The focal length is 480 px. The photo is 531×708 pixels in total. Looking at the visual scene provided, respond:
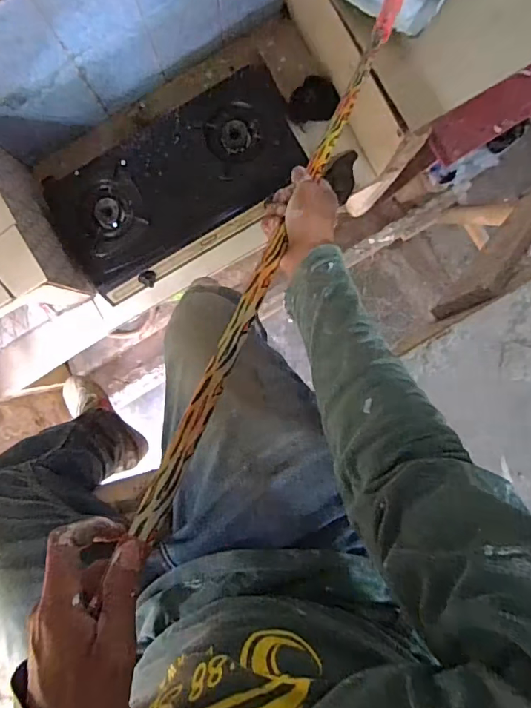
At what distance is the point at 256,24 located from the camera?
1.37 m

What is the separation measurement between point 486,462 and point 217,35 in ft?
4.32

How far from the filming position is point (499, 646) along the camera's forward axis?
239 mm

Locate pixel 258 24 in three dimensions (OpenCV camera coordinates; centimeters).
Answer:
(-2.3, -95.7, 136.7)

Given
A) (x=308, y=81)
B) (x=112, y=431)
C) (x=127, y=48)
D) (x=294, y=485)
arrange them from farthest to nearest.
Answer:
(x=308, y=81)
(x=127, y=48)
(x=112, y=431)
(x=294, y=485)

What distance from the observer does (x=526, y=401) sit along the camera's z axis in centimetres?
59.2

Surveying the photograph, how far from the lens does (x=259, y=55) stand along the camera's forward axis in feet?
4.70

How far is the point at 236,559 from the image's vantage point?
471 mm

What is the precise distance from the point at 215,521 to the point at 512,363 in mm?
385

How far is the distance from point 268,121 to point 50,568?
1331 mm

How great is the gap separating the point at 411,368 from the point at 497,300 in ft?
0.41

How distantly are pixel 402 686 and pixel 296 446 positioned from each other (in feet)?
0.79

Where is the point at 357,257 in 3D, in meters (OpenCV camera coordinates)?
(0.282, -0.304, 1.530)

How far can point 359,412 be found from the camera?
1.388ft

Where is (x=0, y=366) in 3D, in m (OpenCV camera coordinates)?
(-0.820, 0.039, 1.416)

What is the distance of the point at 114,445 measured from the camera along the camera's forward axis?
35.96 inches

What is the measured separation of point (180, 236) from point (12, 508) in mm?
968

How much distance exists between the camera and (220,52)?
4.551ft

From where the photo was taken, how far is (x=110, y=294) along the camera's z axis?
4.350ft

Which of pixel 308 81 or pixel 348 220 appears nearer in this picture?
pixel 308 81

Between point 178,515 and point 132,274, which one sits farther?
point 132,274

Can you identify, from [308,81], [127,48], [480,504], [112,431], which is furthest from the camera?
[308,81]
